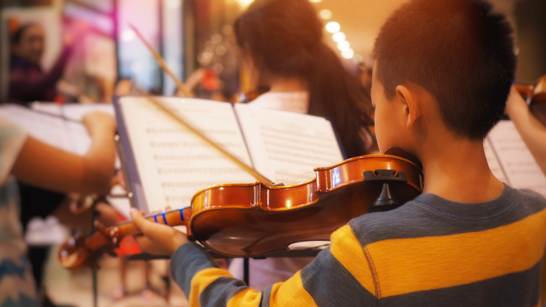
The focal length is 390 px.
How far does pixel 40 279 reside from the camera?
174 cm

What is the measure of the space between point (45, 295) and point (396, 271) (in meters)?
1.89

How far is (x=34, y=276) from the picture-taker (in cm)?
170

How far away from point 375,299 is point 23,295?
0.75 metres

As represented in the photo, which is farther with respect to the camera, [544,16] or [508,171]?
[544,16]

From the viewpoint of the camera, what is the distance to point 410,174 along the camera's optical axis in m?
0.52

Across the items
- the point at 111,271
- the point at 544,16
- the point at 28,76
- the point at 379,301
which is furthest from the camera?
the point at 111,271

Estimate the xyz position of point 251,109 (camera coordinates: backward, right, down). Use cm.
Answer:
(-91, -5, -10)

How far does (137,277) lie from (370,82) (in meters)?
2.64

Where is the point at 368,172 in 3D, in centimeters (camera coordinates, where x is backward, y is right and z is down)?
(-53, 13, 3)

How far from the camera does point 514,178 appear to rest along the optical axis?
0.92 metres

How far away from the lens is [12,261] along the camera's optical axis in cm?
79

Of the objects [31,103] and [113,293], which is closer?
[31,103]

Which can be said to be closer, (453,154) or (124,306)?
(453,154)

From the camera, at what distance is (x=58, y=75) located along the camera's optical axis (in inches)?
122

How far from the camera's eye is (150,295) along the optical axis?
2487mm

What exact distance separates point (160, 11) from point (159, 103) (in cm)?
364

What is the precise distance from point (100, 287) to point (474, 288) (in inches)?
106

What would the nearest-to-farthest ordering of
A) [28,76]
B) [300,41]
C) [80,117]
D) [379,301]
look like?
[379,301] → [300,41] → [80,117] → [28,76]

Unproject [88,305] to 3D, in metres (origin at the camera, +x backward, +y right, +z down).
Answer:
(-2.30, -1.08, 0.89)

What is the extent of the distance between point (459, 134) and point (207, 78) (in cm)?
296

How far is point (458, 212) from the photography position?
467mm

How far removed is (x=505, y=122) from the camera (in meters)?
0.93
